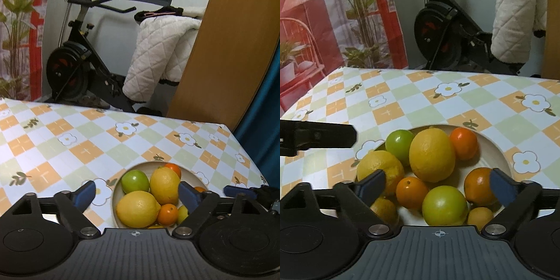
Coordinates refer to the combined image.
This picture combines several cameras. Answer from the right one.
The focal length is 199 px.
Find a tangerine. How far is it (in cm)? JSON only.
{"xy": [464, 143], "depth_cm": 24.0}
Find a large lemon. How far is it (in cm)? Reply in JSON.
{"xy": [432, 154], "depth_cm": 20.9}
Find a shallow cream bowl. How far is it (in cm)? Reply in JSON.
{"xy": [496, 151], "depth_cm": 23.8}
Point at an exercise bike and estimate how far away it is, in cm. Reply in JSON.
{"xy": [447, 27], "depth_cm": 108.4}
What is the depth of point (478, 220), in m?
0.17
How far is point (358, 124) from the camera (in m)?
0.36
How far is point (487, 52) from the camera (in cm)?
94.6
